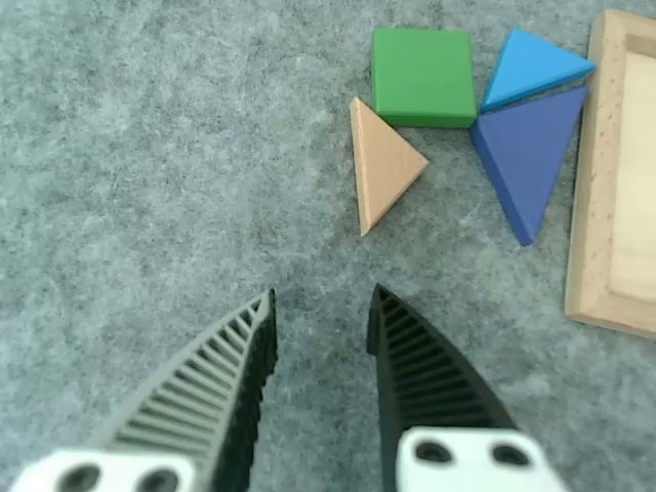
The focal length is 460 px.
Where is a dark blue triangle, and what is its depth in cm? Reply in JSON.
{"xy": [520, 140], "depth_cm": 16.2}
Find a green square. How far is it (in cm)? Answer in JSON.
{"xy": [422, 81], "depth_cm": 16.1}
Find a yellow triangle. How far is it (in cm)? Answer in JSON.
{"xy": [387, 163], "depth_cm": 15.3}
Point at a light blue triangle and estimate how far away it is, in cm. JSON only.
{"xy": [531, 66], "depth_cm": 16.8}
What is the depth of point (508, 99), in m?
0.166
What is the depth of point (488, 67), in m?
0.178
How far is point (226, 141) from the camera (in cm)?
15.9
